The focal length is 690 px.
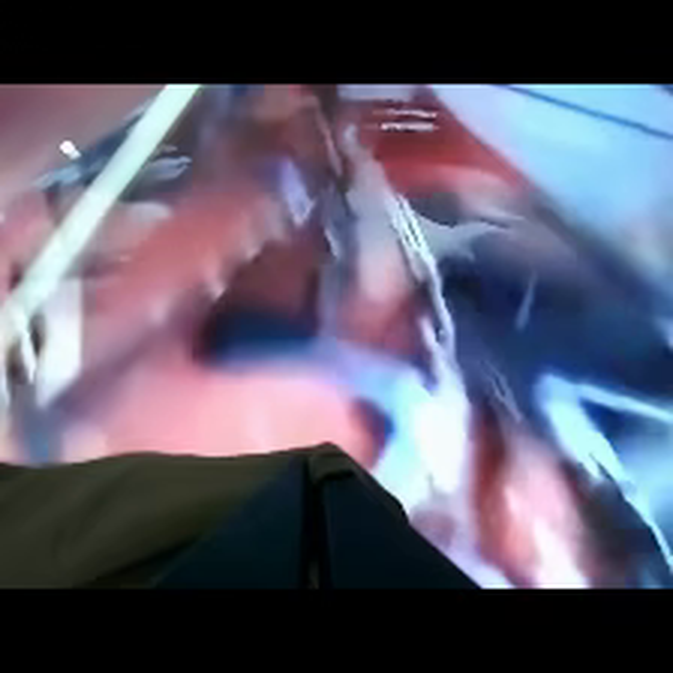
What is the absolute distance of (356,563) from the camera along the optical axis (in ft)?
0.362

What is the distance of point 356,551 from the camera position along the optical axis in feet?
0.373
